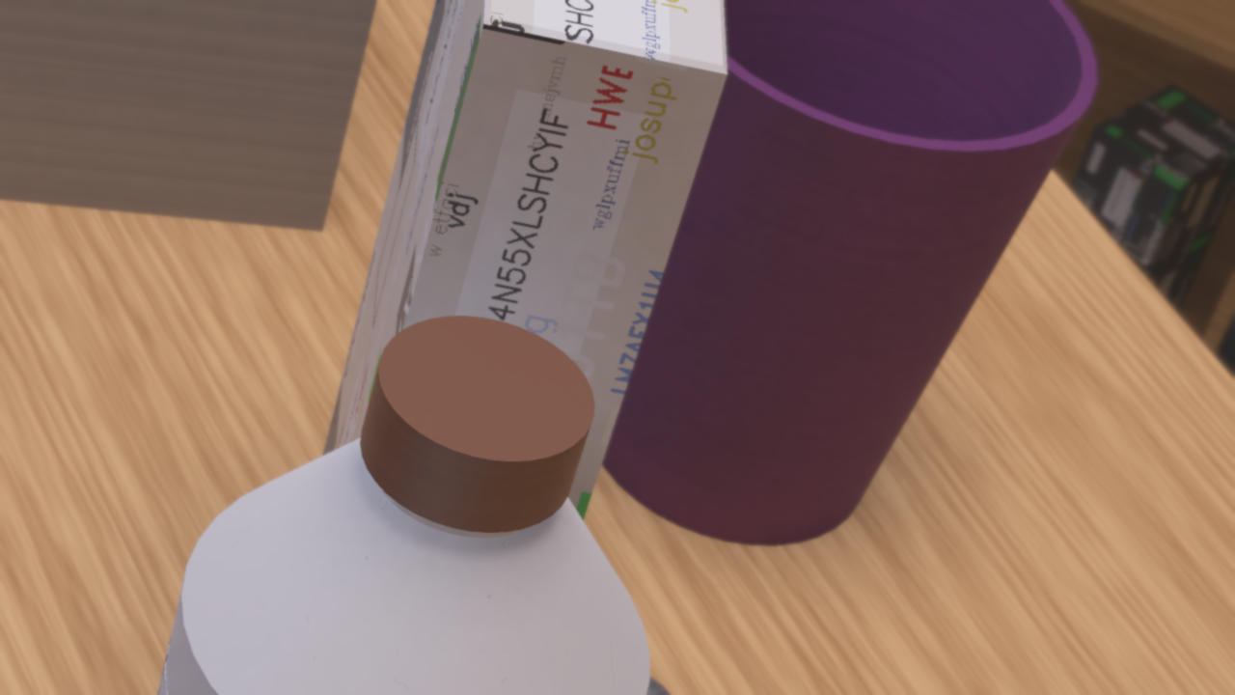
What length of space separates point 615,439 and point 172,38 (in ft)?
0.408

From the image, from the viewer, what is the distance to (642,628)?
0.461 metres

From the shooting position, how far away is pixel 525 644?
0.429 m

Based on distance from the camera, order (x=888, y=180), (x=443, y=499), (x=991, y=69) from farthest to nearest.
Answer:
(x=991, y=69) > (x=888, y=180) > (x=443, y=499)

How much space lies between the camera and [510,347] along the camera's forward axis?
432mm

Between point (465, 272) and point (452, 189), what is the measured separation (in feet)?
0.050

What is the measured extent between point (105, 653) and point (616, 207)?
16.8 centimetres

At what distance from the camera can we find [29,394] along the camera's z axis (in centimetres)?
62.7

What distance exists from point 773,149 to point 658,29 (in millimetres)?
128

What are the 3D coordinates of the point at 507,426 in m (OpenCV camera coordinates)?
(-0.015, 0.011, 0.419)

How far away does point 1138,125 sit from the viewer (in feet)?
6.078

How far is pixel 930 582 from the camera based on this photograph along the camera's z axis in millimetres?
650

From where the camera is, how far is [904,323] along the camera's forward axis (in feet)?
1.981

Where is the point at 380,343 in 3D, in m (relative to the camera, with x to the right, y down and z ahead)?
(-0.039, -0.001, 0.513)

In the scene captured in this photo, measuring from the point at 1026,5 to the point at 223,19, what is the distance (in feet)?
0.543

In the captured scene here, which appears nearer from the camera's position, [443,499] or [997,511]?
[443,499]

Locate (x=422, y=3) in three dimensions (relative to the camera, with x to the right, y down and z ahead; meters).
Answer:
(-0.048, -0.085, 0.773)

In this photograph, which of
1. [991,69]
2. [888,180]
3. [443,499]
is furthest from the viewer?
[991,69]

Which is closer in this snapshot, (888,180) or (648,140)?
(648,140)

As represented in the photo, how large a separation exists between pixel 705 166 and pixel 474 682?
0.184 meters

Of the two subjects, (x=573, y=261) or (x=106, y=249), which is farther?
(x=106, y=249)

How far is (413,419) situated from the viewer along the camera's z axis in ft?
1.363

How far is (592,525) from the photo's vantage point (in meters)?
0.638
